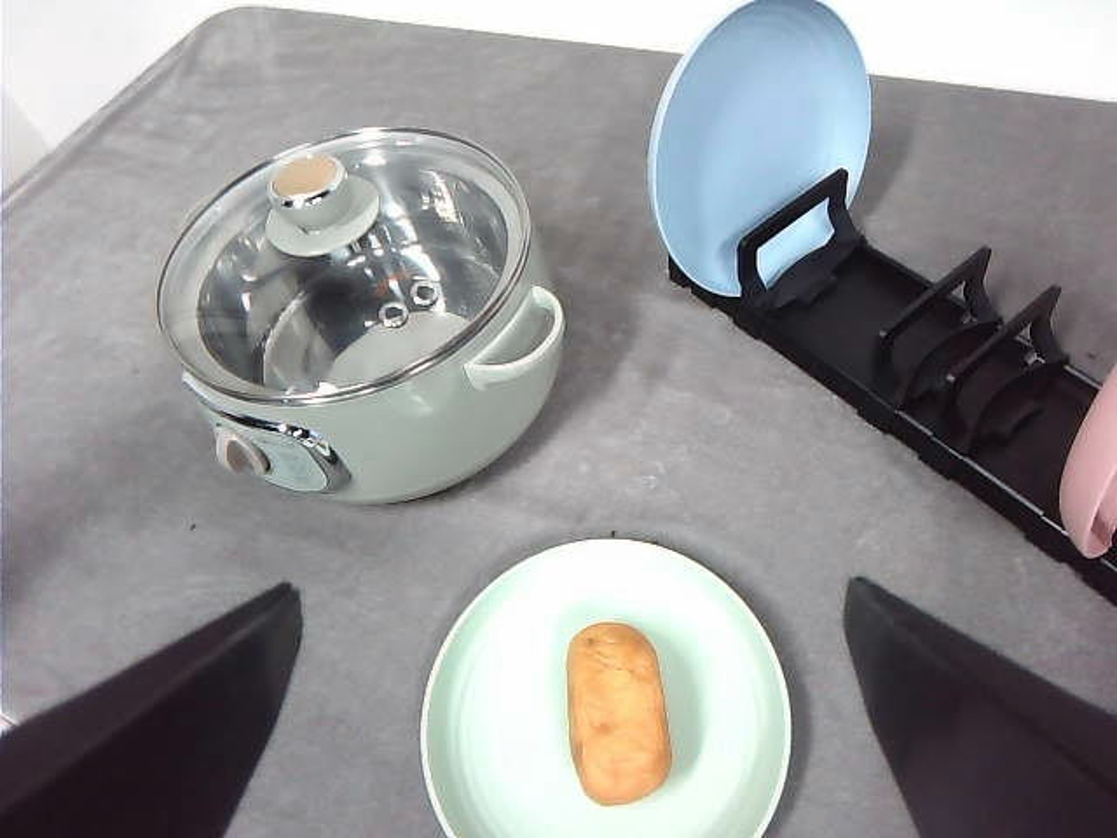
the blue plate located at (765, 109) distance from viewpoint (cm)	56
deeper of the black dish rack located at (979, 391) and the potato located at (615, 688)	black dish rack
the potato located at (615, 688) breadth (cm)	5
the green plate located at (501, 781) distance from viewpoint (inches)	17
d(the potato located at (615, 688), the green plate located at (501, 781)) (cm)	9
